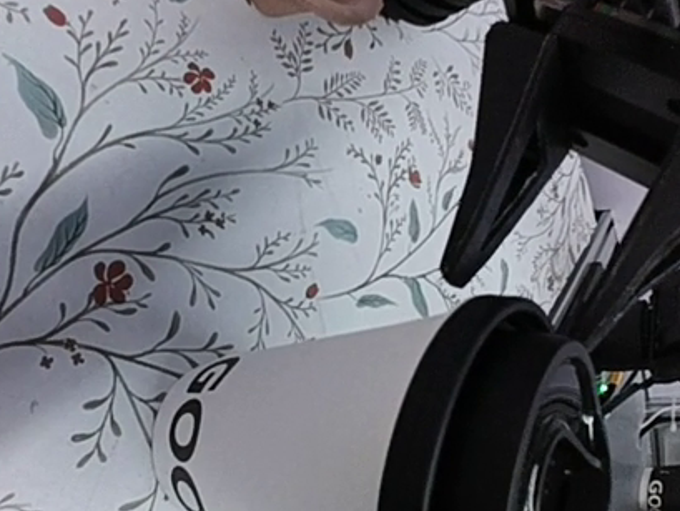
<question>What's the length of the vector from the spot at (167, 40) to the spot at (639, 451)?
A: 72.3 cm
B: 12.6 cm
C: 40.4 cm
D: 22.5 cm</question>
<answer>A</answer>
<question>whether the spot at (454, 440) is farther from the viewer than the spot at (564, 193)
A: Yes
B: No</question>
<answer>B</answer>
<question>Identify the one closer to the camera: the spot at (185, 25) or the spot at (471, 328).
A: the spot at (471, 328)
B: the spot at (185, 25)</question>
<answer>A</answer>
